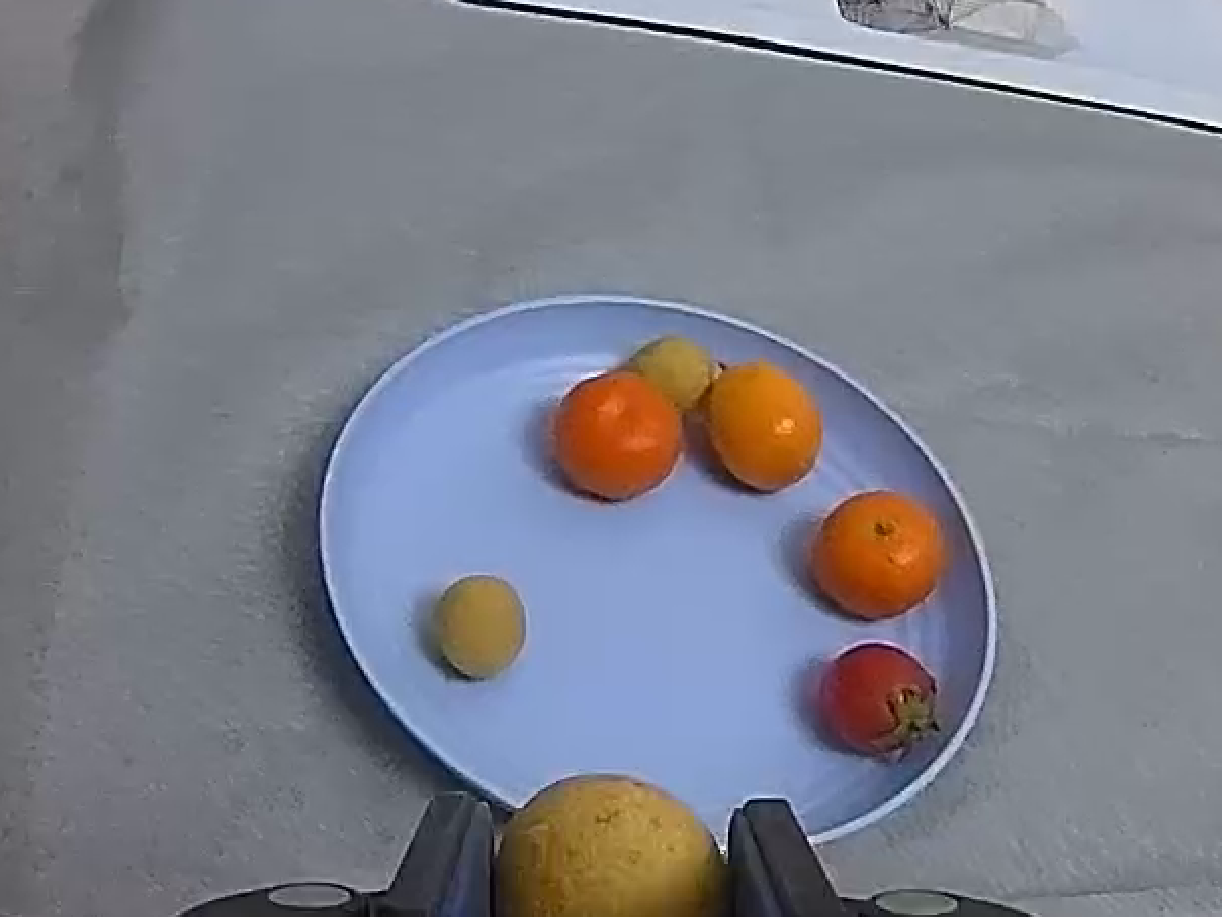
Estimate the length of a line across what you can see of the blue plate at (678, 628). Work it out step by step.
True size ≈ 19.5 cm
Opposite edges: (320, 519), (994, 607)
Size in the image = √((994 − 320)² + (607 − 519)²) = 680 px
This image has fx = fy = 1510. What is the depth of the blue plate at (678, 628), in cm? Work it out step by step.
Depth = focal length × true size ÷ size in the image = 1510 × 19.5 ÷ 680 = 43.3 cm
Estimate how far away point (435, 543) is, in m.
0.428
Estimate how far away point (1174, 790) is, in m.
0.424
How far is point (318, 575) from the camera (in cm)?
41.8
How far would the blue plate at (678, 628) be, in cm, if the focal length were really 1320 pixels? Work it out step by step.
Depth = focal length × true size ÷ size in the image = 1320 × 19.5 ÷ 680 = 37.9 cm
